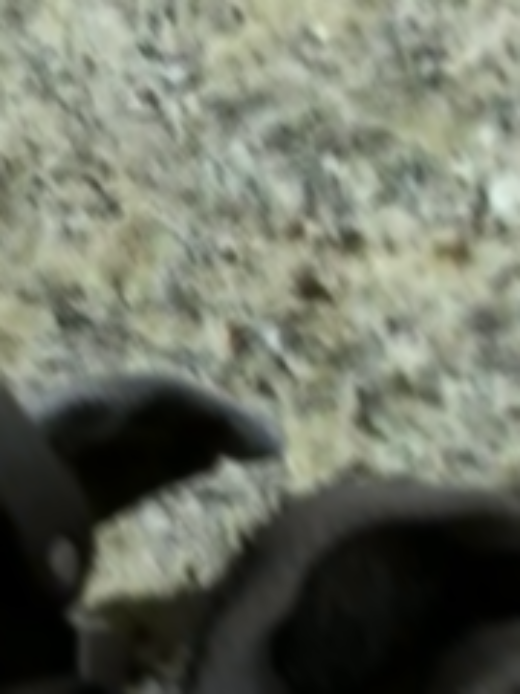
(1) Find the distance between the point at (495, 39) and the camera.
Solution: 0.312 metres.
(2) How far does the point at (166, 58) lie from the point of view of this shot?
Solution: 0.363 metres.
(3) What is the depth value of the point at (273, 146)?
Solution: 0.334 metres.
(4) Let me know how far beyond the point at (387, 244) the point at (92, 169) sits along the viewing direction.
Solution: 0.055 metres.
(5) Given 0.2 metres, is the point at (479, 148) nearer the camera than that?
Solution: No.
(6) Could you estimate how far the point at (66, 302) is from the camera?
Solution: 0.354 metres.
